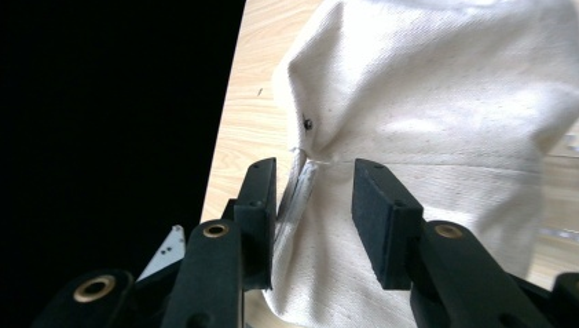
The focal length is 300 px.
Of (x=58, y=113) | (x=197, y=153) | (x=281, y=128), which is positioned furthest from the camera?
(x=197, y=153)

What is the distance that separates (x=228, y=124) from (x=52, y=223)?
24.46 inches

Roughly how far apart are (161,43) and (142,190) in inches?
17.43

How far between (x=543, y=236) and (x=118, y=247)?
1.013 m

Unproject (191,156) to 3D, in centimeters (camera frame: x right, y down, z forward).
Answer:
(-32.0, -2.5, 97.7)

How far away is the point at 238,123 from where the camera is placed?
566 mm

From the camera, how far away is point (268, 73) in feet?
1.716

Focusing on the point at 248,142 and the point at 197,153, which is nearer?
the point at 248,142

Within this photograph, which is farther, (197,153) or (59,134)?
(197,153)

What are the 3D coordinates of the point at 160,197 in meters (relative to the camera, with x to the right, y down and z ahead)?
(-0.413, 0.108, 0.950)

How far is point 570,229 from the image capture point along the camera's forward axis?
239mm

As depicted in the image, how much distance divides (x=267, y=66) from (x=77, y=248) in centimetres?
78.0

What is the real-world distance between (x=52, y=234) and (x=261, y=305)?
708 millimetres

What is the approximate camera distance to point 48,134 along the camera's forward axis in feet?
2.498

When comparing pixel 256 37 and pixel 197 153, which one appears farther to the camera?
pixel 197 153

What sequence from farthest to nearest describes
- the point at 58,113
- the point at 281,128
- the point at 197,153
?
the point at 197,153
the point at 58,113
the point at 281,128

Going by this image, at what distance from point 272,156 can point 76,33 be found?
0.658m

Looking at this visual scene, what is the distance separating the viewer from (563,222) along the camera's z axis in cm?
24.2

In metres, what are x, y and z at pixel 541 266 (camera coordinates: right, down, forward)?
(0.210, 0.086, 0.247)

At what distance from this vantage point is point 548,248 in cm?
24.6

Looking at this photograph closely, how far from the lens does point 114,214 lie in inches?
34.95

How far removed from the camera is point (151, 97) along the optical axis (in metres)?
0.876

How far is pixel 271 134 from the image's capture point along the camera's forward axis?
1.644ft
